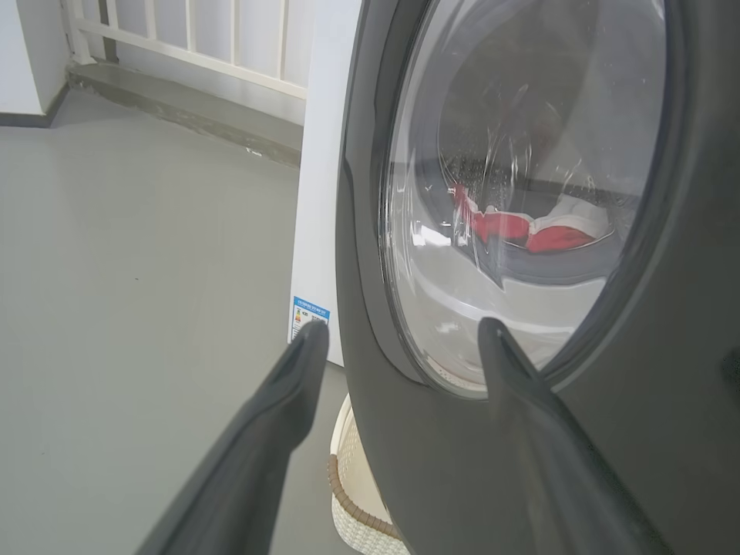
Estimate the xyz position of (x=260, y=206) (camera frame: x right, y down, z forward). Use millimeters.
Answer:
(-300, -191, 1052)

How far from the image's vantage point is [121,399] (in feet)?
1.97

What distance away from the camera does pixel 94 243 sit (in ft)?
2.81

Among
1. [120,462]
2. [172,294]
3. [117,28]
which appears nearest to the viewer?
[120,462]

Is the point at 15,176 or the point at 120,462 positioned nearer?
the point at 120,462

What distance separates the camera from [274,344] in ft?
2.40

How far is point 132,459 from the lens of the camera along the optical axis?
0.53 metres

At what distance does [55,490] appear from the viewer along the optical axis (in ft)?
1.59

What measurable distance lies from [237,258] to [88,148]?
2.061 feet

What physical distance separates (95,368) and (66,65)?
107.7 cm

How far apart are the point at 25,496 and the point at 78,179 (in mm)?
821

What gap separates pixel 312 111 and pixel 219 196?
27.46 inches

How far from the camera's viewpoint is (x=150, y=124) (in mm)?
1250

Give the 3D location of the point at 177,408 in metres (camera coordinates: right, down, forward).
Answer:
(-0.295, 0.203, 0.602)

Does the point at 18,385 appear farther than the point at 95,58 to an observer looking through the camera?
No

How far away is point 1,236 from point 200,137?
599 mm

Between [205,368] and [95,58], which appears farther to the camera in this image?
[95,58]

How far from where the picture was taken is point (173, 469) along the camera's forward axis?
52.7 cm

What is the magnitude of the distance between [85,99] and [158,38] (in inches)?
16.58

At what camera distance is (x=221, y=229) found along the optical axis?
3.199ft

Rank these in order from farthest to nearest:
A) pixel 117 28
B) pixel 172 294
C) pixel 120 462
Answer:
pixel 117 28
pixel 172 294
pixel 120 462

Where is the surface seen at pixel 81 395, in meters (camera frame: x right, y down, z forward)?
(-0.437, 0.180, 0.594)

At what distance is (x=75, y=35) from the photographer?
114.9cm
